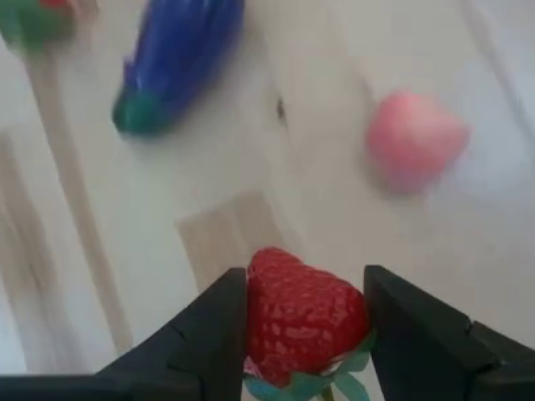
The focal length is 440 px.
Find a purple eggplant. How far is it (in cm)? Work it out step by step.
Pixel: (195, 11)
Edge pixels: (139, 37), (223, 66)
Apparent span = √((223 - 139)² + (66 - 37)²) = 89 px
Actual span ≈ 3.1 cm
Depth = focal length × actual span / apparent span = 440 × 3.1 / 89 = 15.3 cm
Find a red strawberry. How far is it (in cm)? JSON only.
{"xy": [308, 318], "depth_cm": 9.4}
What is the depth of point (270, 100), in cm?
17.1
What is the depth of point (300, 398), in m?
0.096
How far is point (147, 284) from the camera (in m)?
0.178
